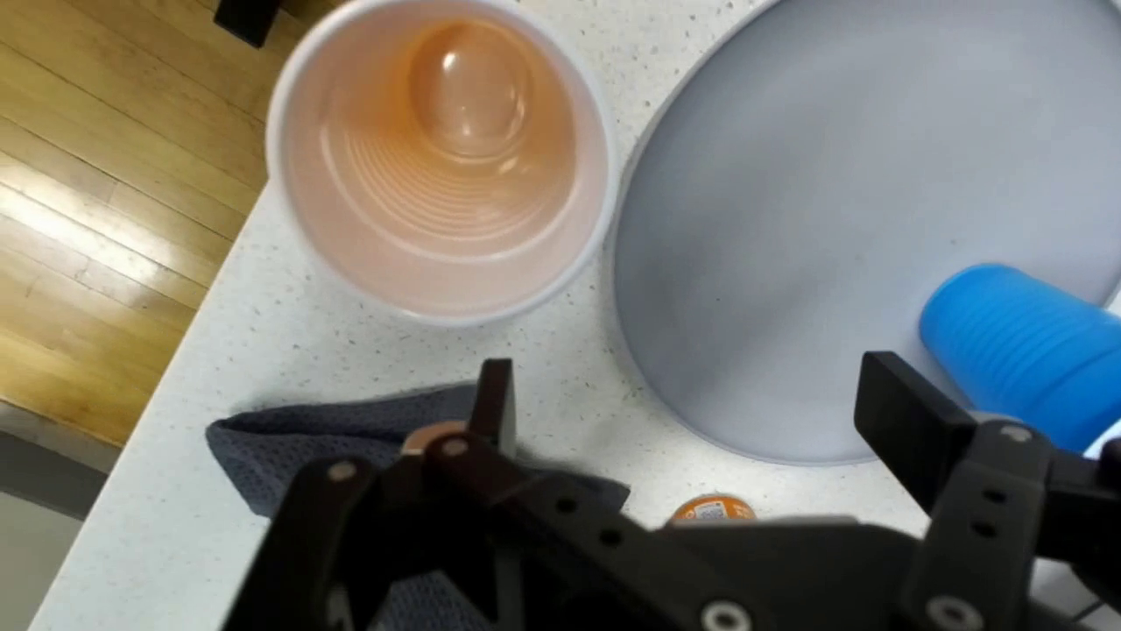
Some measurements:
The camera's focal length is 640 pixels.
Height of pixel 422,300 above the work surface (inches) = 4.4
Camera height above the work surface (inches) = 11.4
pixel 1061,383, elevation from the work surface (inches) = 3.7
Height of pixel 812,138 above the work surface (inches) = 0.0
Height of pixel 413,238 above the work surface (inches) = 3.2
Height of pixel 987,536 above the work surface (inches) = 9.3
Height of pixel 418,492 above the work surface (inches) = 8.1
